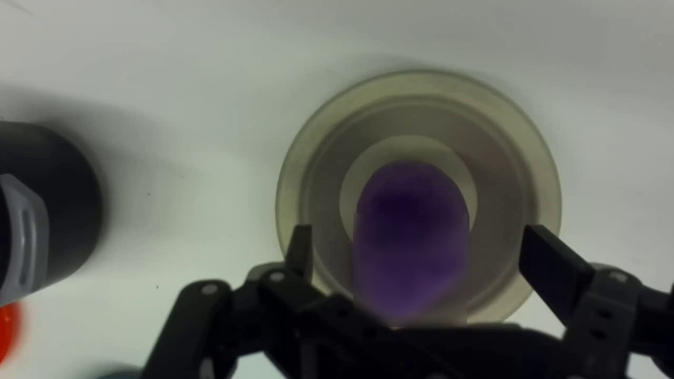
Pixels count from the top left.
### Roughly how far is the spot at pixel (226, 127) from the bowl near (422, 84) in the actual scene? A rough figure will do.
I get 13cm.

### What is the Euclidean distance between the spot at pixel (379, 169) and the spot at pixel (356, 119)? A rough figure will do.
I'd say 3cm.

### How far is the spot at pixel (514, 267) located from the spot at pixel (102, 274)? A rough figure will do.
Just about 28cm.

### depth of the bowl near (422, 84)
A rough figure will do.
Roughly 24cm from the viewpoint.

